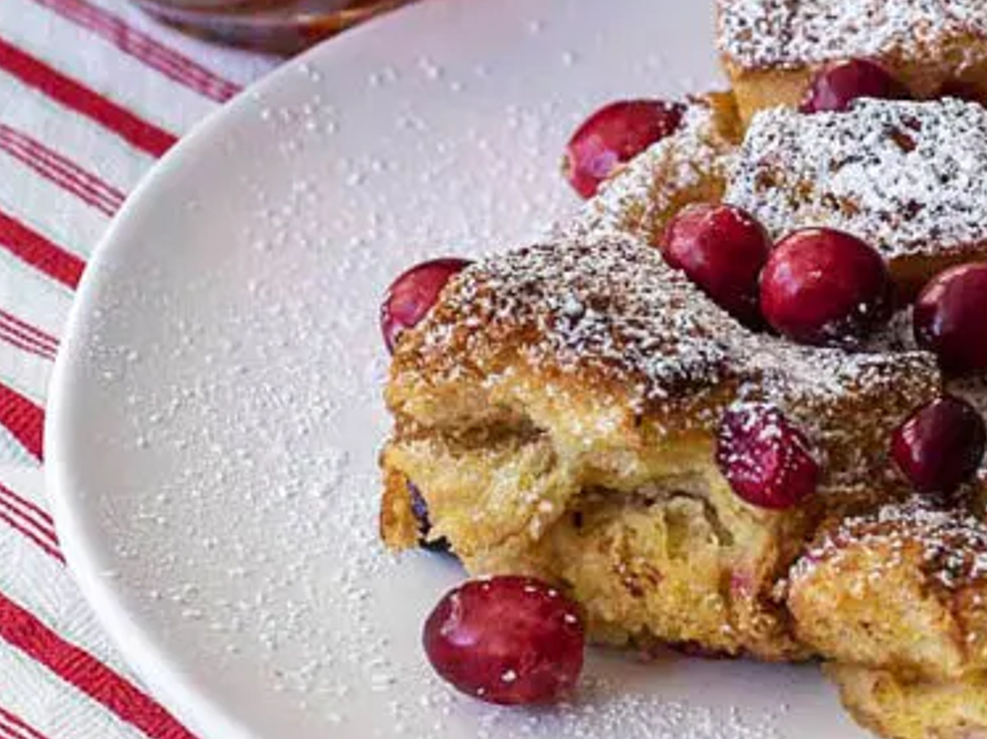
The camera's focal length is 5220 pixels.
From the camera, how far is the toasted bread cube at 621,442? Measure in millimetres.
636mm

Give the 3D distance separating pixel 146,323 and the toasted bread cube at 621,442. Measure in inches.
3.4in

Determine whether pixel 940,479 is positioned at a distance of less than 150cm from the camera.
Yes

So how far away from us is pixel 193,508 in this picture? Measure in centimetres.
66.4cm

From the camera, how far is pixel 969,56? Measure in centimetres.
70.3cm

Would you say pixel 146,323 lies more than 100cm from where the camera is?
No

